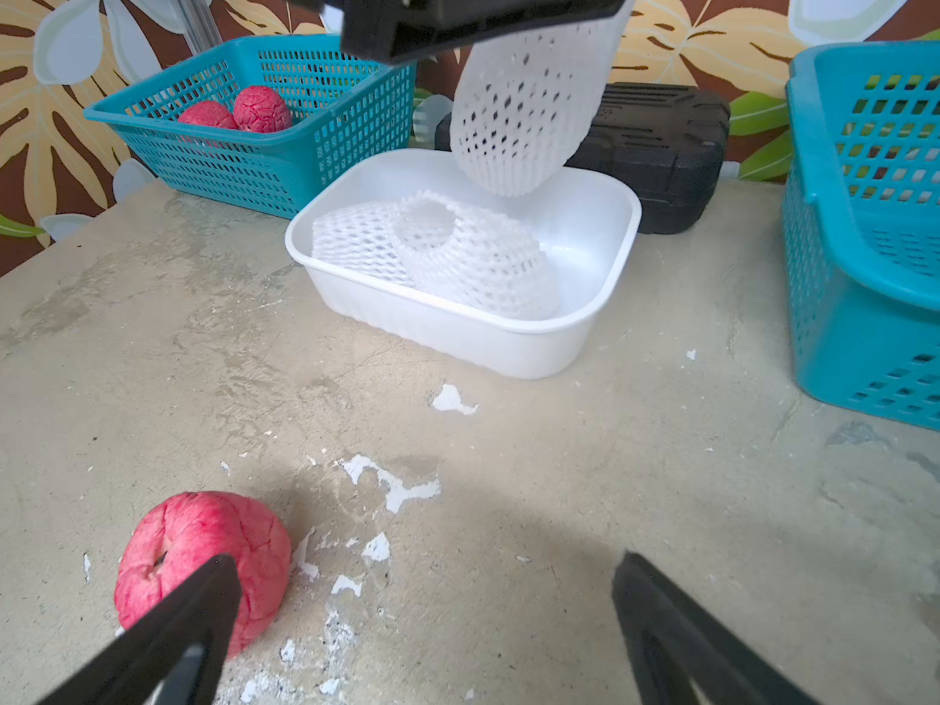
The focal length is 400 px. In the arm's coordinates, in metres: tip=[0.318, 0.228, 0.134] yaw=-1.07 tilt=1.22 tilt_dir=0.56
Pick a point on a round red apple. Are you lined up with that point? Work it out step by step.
Round red apple: at (200, 524)
Spot straight below the gripper: (461, 661)
Offset right in the picture ≈ -0.107 m
Offset up in the picture ≈ 0.037 m
Picture right, in the arm's axes = (cos(yaw), sin(yaw)) = (cos(-1.07), sin(-1.07)) = (0.480, -0.877)
Picture up, in the arm's axes = (-sin(yaw), cos(yaw)) = (0.877, 0.480)
Move = offset right × picture right + offset up × picture up = -0.107 × (0.480, -0.877) + 0.037 × (0.877, 0.480) = (-0.019, 0.112) m
Goal = tip + move = (0.318, 0.228) + (-0.019, 0.112) = (0.299, 0.340) m
Length of the move = √((-0.019)² + 0.112²) = 0.114 m
Lined up (within 0.02 m)? 0.114 ≥ 0.02, so no
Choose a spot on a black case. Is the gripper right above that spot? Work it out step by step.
Black case: at (655, 140)
Spot straight below the gripper: (461, 661)
Offset right in the picture ≈ 0.172 m
Offset up in the picture ≈ 0.298 m
Picture right, in the arm's axes = (cos(yaw), sin(yaw)) = (cos(-1.07), sin(-1.07)) = (0.480, -0.877)
Picture up, in the arm's axes = (-sin(yaw), cos(yaw)) = (0.877, 0.480)
Move = offset right × picture right + offset up × picture up = 0.172 × (0.480, -0.877) + 0.298 × (0.877, 0.480) = (0.344, -0.008) m
Goal = tip + move = (0.318, 0.228) + (0.344, -0.008) = (0.662, 0.220) m
Length of the move = √(0.344² + (-0.008)²) = 0.344 m
Lined up (within 0.02 m)? 0.344 ≥ 0.02, so no
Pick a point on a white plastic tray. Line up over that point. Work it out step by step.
White plastic tray: at (580, 211)
Spot straight below the gripper: (461, 661)
Offset right in the picture ≈ 0.111 m
Offset up in the picture ≈ 0.261 m
Picture right, in the arm's axes = (cos(yaw), sin(yaw)) = (cos(-1.07), sin(-1.07)) = (0.480, -0.877)
Picture up, in the arm's axes = (-sin(yaw), cos(yaw)) = (0.877, 0.480)
Move = offset right × picture right + offset up × picture up = 0.111 × (0.480, -0.877) + 0.261 × (0.877, 0.480) = (0.282, 0.028) m
Goal = tip + move = (0.318, 0.228) + (0.282, 0.028) = (0.600, 0.256) m
Length of the move = √(0.282² + 0.028²) = 0.283 m
Lined up before the move (within 0.02 m)? 0.283 ≥ 0.02, so no
